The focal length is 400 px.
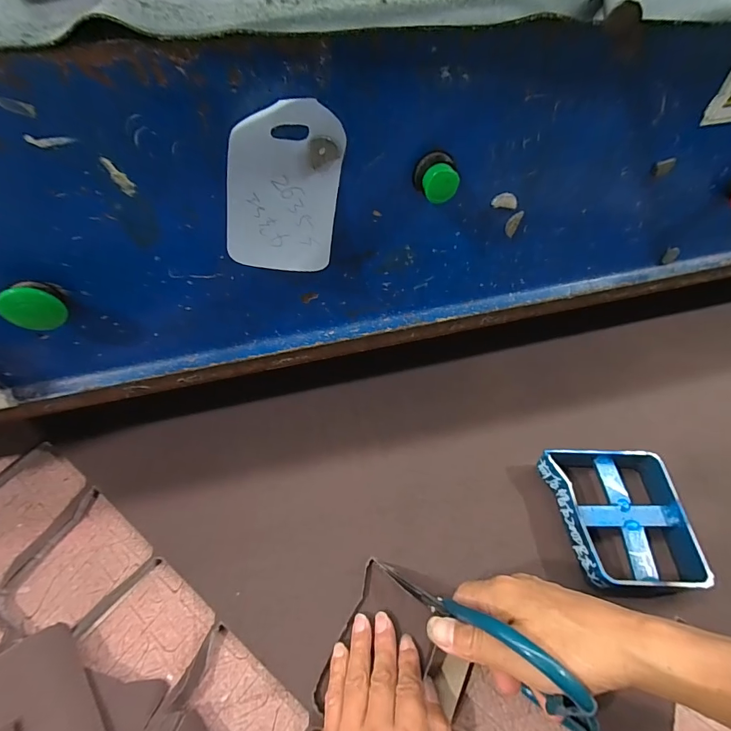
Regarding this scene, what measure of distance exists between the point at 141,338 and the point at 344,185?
218 mm

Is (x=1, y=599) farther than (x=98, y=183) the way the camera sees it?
Yes

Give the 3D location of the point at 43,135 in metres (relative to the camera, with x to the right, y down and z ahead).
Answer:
(-0.178, -0.127, 0.223)

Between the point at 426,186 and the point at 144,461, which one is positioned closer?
the point at 426,186

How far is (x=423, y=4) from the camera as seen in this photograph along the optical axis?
0.722 ft

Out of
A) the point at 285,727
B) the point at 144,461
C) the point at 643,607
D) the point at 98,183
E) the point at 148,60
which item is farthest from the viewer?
the point at 144,461

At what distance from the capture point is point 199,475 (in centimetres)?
40.8

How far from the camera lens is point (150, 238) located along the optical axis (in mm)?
283

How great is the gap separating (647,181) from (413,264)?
21.1 centimetres

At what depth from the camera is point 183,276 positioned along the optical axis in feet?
1.020

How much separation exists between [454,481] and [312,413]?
0.169 meters

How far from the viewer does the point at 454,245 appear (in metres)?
0.347

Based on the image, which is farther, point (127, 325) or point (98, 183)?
point (127, 325)

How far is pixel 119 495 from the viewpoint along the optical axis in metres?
0.409

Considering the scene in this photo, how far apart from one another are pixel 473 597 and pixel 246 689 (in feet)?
0.643

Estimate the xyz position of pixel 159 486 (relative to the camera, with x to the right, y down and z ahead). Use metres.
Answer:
(-0.207, 0.121, 0.405)

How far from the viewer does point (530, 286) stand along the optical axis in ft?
1.341

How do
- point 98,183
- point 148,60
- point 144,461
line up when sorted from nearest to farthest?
point 148,60
point 98,183
point 144,461

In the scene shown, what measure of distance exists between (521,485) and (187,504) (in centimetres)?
32.9

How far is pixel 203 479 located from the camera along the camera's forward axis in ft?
1.331

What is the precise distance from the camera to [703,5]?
242mm

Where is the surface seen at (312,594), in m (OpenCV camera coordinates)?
(-0.047, 0.200, 0.352)

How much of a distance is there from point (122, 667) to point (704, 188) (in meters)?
0.653
